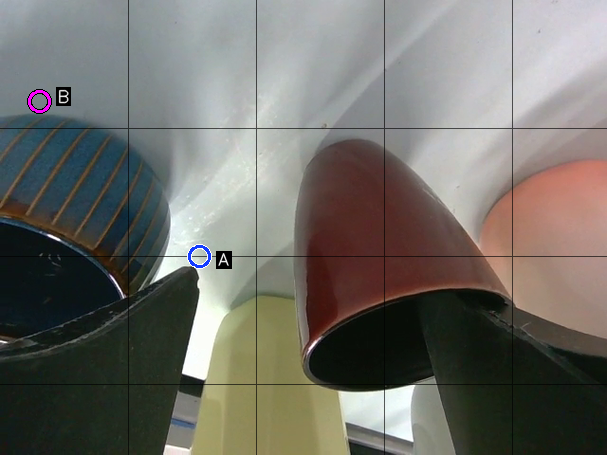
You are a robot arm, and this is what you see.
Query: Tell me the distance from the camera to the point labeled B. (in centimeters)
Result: 14.3 cm
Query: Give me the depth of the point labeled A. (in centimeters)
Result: 20.8 cm
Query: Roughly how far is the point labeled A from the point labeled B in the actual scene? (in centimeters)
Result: 10.2 cm
